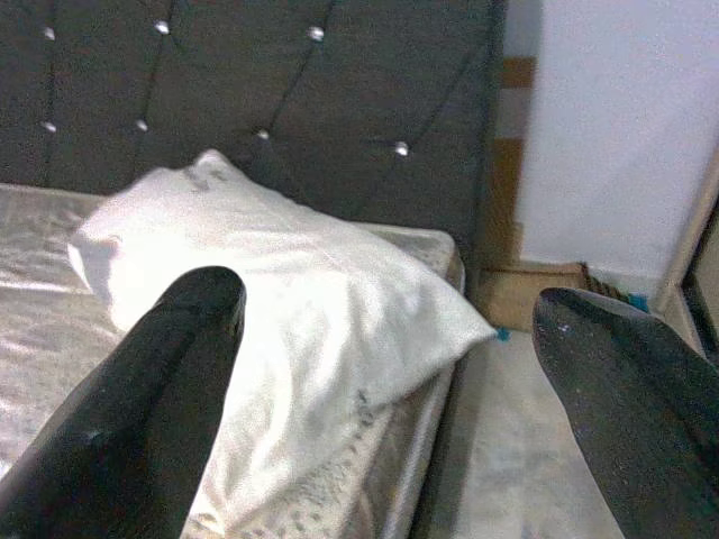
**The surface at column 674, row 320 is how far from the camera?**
105.2 centimetres.

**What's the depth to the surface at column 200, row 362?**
7.4 centimetres.

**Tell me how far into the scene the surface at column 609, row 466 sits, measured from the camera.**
7.8 centimetres.

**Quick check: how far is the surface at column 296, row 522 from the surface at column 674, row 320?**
100.3 centimetres.

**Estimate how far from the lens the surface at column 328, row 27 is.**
71.4 centimetres.

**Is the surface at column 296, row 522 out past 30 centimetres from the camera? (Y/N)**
Y.

